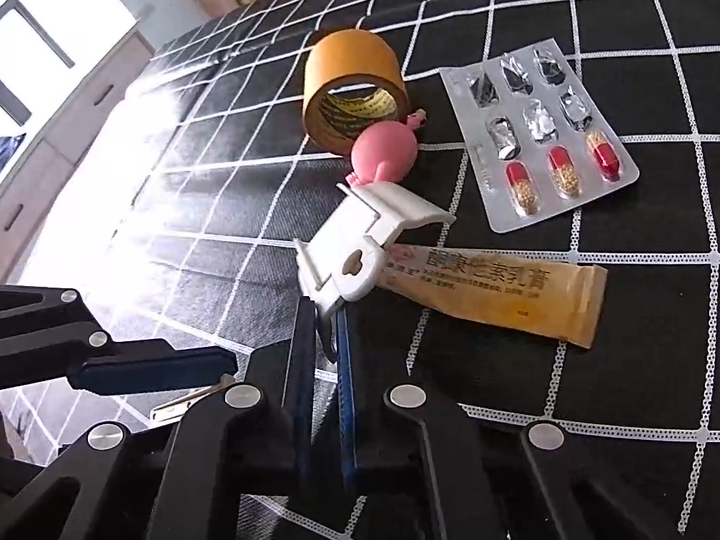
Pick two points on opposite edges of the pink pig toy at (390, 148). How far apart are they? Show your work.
Physical span ~ 2.6 cm
Opposite edges: (354, 140), (416, 154)
Apparent span = sqrt((416 - 354)**2 + (154 - 140)**2) = 64 px
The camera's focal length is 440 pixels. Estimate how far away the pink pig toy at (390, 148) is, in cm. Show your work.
Depth = focal length * physical span / apparent span = 440 * 2.6 / 64 = 17.9 cm
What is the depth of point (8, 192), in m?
1.149
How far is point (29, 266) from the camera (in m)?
0.385
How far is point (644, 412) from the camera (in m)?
0.088
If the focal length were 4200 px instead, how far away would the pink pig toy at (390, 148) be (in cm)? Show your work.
Depth = focal length * physical span / apparent span = 4200 * 2.6 / 64 = 170.6 cm
